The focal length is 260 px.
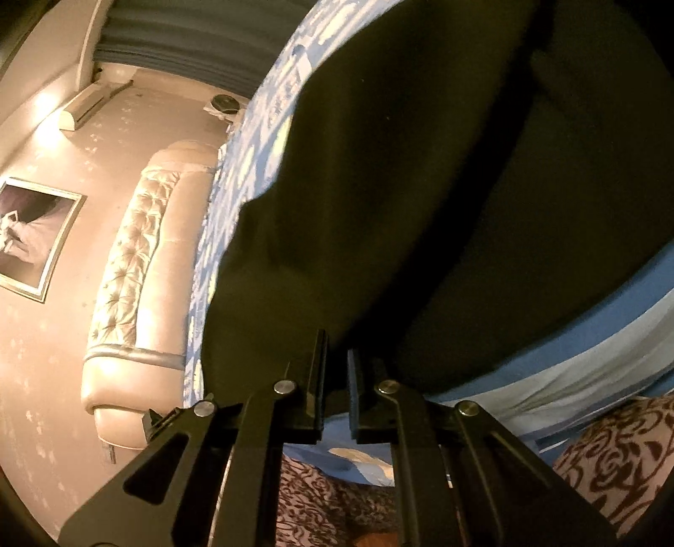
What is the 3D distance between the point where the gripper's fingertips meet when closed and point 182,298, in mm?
1290

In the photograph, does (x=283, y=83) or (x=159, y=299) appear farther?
(x=159, y=299)

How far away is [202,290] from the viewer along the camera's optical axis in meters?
0.825

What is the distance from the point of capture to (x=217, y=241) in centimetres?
71.7

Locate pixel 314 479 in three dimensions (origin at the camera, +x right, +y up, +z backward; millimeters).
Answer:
(-32, -267, -254)

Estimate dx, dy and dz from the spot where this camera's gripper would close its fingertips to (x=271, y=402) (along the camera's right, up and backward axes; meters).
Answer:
(-0.023, -0.005, 0.055)

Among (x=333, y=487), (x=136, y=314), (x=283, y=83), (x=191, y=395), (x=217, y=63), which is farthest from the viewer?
(x=217, y=63)

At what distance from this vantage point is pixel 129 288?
104.2cm

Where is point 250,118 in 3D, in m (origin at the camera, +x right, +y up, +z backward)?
(-0.402, 0.691, -0.971)

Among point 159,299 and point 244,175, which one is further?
point 159,299

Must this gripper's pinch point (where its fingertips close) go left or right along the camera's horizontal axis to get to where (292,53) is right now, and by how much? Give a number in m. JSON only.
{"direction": "left", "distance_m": 0.157}

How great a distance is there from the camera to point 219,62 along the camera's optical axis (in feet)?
6.469

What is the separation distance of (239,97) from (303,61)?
277.0 cm

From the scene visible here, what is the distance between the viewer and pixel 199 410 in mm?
67

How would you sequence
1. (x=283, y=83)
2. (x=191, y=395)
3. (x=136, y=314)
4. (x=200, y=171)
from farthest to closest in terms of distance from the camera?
(x=200, y=171) > (x=136, y=314) > (x=191, y=395) > (x=283, y=83)

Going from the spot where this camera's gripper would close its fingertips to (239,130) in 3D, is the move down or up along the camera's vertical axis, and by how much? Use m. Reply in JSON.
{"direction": "up", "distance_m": 0.851}

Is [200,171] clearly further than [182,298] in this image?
Yes

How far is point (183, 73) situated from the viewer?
195.5cm

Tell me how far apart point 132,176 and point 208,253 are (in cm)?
152.8

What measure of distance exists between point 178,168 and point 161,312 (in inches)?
42.26

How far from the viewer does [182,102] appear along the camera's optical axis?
84.80 inches

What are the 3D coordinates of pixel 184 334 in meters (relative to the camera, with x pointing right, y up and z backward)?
(-0.746, -0.302, -1.070)

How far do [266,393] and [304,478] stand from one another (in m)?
0.288

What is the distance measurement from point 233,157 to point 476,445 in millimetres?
1185

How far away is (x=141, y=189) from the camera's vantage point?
1.341 metres

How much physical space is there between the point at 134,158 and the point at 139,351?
172.3 cm

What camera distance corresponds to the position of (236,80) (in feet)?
7.347
